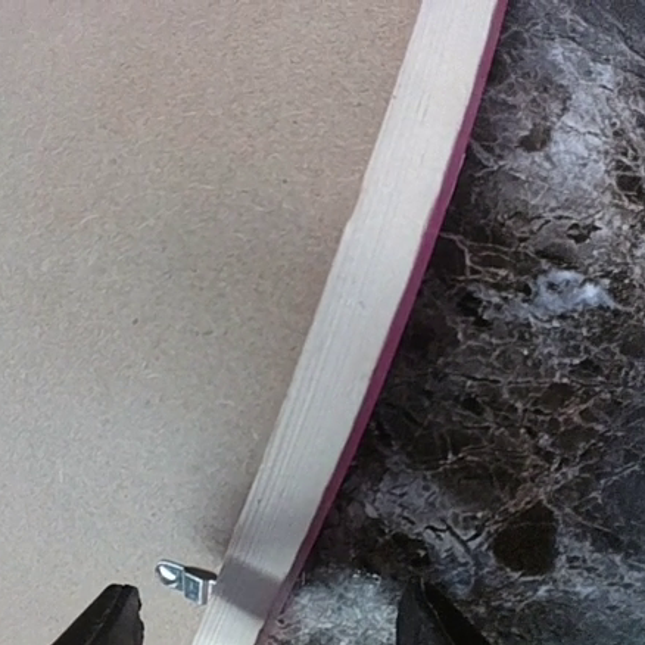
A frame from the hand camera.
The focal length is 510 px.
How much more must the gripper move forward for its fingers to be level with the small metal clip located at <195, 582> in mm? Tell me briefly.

About 21 millimetres, forward only.

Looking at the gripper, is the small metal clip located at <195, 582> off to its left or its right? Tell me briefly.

Hmm, left.

